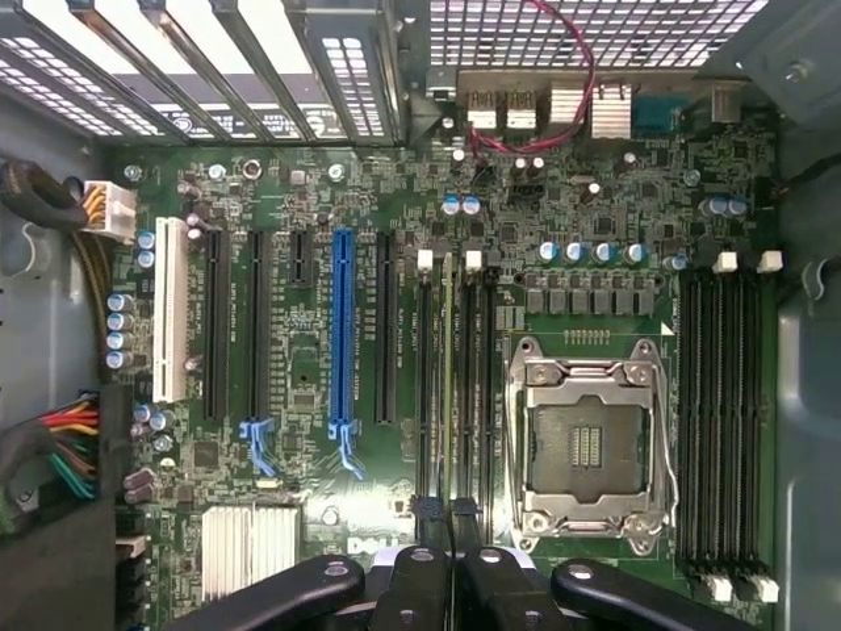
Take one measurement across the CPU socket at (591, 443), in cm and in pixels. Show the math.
Physical span: about 8.3 cm
Edges: (589, 535), (593, 359)
Span in pixels = sqrt((593 - 589)^2 + (535 - 359)^2) = 176 px
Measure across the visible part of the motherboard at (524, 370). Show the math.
Physical span: about 31.7 cm
Edges: (116, 371), (773, 370)
Span in pixels = sqrt((773 - 116)^2 + (371 - 370)^2) = 657 px
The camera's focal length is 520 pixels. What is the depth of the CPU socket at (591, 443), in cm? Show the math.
Distance from the camera = focal length * physical span / span in pixels = 520 * 8.3 / 176 = 24.5 cm
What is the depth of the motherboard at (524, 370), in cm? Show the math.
Distance from the camera = focal length * physical span / span in pixels = 520 * 31.7 / 657 = 25.1 cm
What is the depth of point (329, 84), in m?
0.186
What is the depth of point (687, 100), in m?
0.234
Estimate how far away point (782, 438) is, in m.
0.242
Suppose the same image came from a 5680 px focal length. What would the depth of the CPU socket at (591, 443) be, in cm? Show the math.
Distance from the camera = focal length * physical span / span in pixels = 5680 * 8.3 / 176 = 267.9 cm
